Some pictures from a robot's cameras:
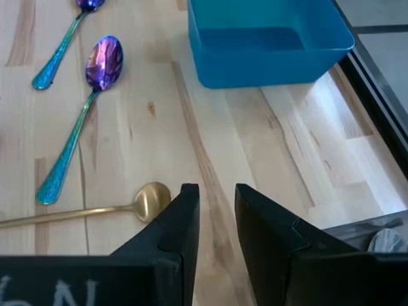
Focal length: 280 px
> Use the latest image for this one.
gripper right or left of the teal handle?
Right
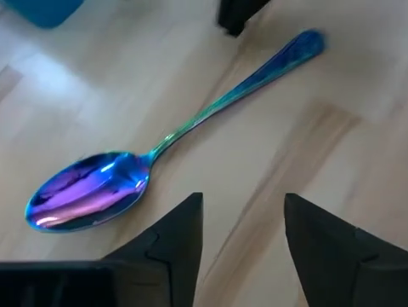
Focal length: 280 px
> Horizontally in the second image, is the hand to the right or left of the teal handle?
Left
